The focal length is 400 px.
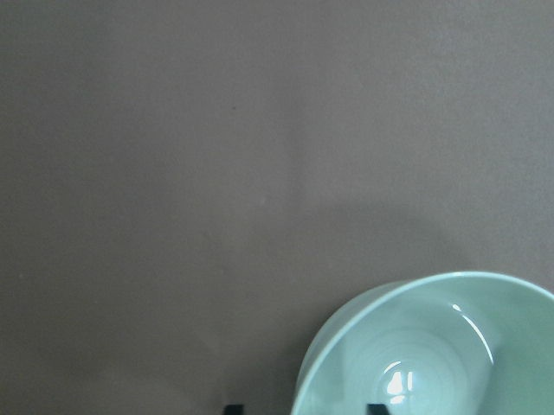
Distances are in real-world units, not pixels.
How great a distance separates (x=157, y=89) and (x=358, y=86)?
0.281 ft

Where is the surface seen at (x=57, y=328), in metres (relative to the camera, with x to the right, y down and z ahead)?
(-0.088, 0.048, 0.162)

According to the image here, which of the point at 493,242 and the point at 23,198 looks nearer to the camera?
the point at 23,198

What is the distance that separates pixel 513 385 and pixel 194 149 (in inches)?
6.59

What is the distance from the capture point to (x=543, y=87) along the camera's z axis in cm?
18.6

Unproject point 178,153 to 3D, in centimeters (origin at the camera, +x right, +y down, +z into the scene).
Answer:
(-4.1, -2.3, 16.7)

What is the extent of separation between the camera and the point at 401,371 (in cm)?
17.3

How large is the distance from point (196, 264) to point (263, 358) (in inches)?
1.92

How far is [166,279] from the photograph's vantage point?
0.167m

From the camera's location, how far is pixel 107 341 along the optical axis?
164 mm

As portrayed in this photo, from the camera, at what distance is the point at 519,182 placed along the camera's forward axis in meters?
0.184

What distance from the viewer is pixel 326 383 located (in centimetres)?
16.7

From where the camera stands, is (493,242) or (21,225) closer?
(21,225)

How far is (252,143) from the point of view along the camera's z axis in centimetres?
17.1

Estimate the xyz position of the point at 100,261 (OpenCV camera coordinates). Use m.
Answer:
(-0.072, 0.021, 0.164)

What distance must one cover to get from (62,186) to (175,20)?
8.3 centimetres

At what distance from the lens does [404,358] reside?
173mm

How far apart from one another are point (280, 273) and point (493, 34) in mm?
146

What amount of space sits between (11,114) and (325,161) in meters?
0.129

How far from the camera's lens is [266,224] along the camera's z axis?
0.562ft
